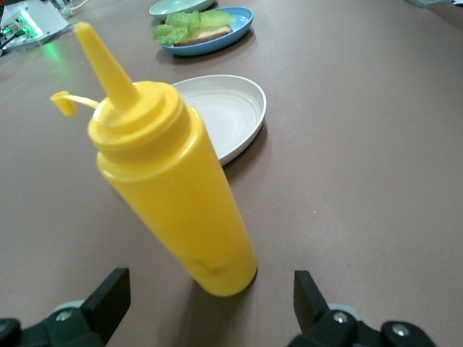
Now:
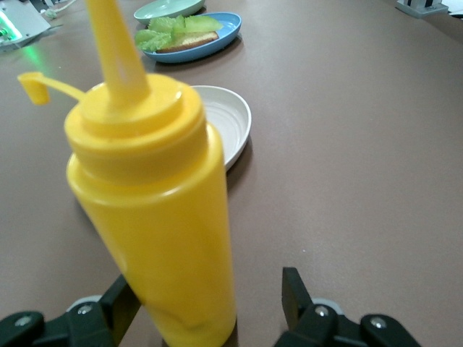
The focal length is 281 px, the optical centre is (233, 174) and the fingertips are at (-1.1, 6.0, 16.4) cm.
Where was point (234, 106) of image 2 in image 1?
[250, 93]
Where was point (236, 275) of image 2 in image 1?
[256, 232]
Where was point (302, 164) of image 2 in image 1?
[313, 142]
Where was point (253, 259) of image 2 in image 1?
[271, 219]
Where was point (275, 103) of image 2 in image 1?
[288, 89]
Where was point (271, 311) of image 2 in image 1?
[287, 259]
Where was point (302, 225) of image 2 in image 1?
[313, 192]
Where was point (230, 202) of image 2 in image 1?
[248, 174]
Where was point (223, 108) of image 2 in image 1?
[240, 95]
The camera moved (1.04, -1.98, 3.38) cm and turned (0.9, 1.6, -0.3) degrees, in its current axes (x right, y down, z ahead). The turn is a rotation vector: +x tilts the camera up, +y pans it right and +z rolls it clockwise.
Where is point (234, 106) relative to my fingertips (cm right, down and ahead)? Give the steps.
Match in image 1: (250, 93)
Lens distortion: small
Corrected for the turn = (250, 93) rotated by (-0.9, -1.6, 0.3) degrees = (242, 98)
Shift in x = 242 - 234 = 8 px, too small to triangulate
Depth ≈ 32.1 cm
Right of the camera = (x - centre x) * depth / focal length = (234 - 233) * 32.1 / 281 = 0.1 cm
Down from the camera = (y - centre y) * depth / focal length = (106 - 174) * 32.1 / 281 = -7.8 cm
From the fingertips = (right, down, depth) - fingertips = (0.1, -7.8, 32.1) - (-1.1, 6.0, 16.4) = (1.2, -13.8, 15.7) cm
Would the fingertips close on that exact spot? no
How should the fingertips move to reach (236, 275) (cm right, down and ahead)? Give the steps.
Match in image 1: (256, 232)
Lens distortion: small
Corrected for the turn = (256, 232) rotated by (-0.9, -1.6, 0.3) degrees = (248, 237)
Shift in y = 237 - 275 = -38 px
Pixels from centre = 237 - 174 = 63 px
Depth = (focal length * move down - pixels from centre * move ahead) / shift = (281 * (-1.98) - 63 * 3.38) / (-38) = (-556.38 - 212.94) / (-38) = -769.32 / (-38) = 20.2 cm
Right of the camera = (x - centre x) * depth / focal length = (236 - 233) * 20.2 / 281 = 0.2 cm
Down from the camera = (y - centre y) * depth / focal length = (275 - 174) * 20.2 / 281 = 7.3 cm
From the fingertips = (right, down, depth) - fingertips = (0.2, 7.3, 20.2) - (-1.1, 6.0, 16.4) = (1.3, 1.3, 3.8) cm
Would the fingertips close on that exact spot? no
